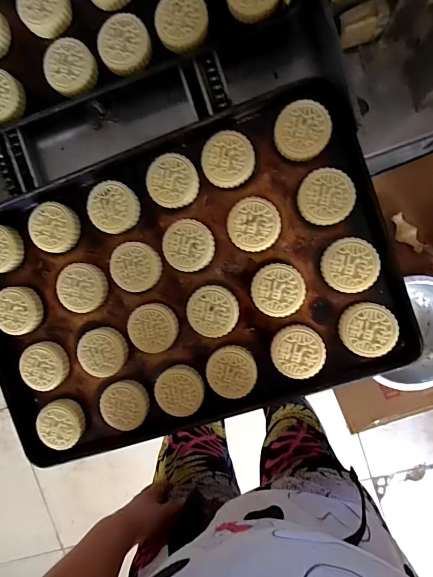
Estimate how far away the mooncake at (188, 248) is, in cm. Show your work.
Opposite edges: (188, 218), (188, 272)
Physical size ≈ 7.7 cm
Size in pixels = 272 - 218 = 54 px
Focal length ≈ 350 px
Depth = focal length × physical size / size in pixels = 350 × 7.7 / 54 = 49.9 cm
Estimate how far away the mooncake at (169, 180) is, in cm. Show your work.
Opposite edges: (172, 153), (172, 208)
Physical size ≈ 7.8 cm
Size in pixels = 208 - 153 = 55 px
Depth = focal length × physical size / size in pixels = 350 × 7.8 / 55 = 49.6 cm
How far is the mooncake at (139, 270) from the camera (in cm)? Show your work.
Opposite edges: (109, 267), (162, 267)
Physical size ≈ 7.7 cm
Size in pixels = 162 - 109 = 53 px
Depth = focal length × physical size / size in pixels = 350 × 7.7 / 53 = 50.8 cm
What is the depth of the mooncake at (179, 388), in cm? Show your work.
Opposite edges: (179, 364), (179, 417)
Physical size ≈ 7.7 cm
Size in pixels = 417 - 364 = 53 px
Depth = focal length × physical size / size in pixels = 350 × 7.7 / 53 = 50.8 cm
